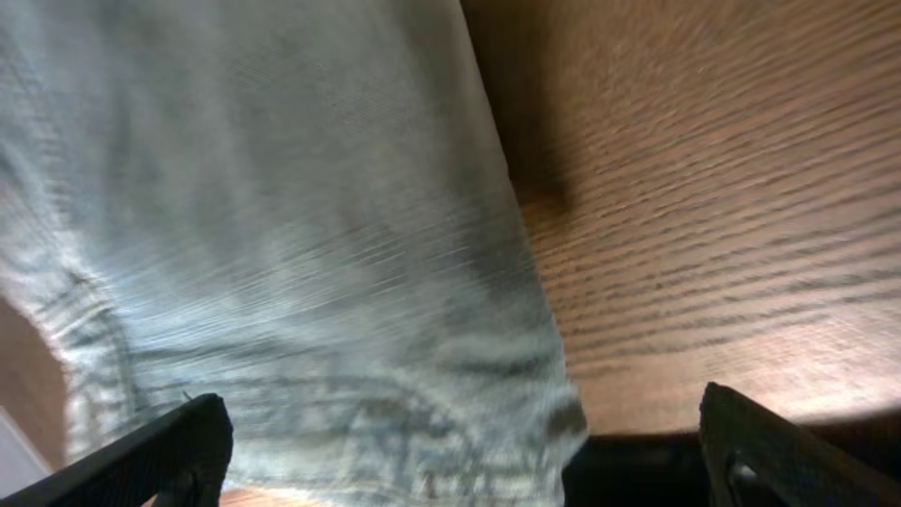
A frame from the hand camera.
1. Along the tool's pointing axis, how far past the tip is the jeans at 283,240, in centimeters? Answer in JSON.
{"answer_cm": 8.9}
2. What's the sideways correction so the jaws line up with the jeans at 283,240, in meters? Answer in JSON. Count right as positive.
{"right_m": -0.063}
